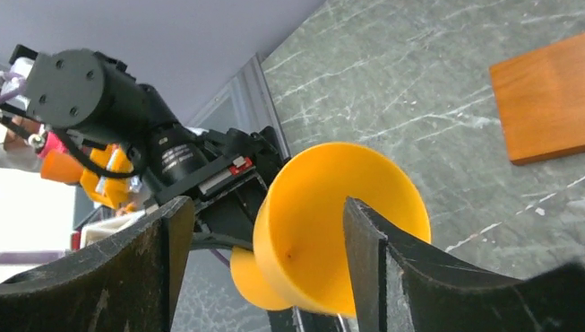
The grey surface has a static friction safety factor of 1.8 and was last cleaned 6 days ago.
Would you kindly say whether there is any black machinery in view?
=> Yes, there is.
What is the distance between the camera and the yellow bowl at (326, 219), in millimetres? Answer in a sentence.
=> I'd estimate 246mm.
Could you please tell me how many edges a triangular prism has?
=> Nine edges.
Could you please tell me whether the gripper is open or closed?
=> It is open.
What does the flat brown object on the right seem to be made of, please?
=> It seems to be made of wood.
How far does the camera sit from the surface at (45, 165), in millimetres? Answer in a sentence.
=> The surface at (45, 165) sits about 1021mm away.
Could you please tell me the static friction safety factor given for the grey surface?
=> The static friction safety factor of the grey surface is 1.8.
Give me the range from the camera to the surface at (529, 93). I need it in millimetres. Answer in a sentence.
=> It's about 412mm away.
